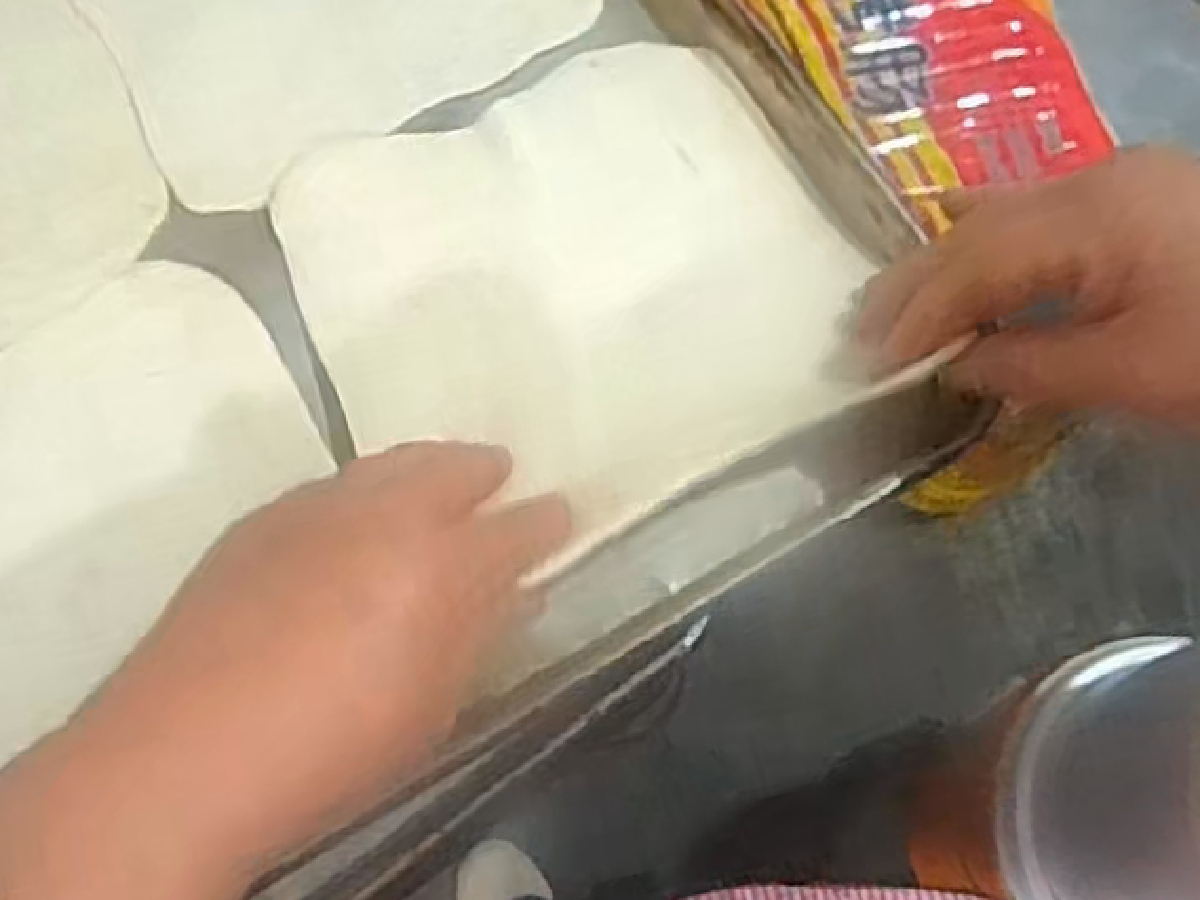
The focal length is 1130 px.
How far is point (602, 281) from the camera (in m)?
0.363
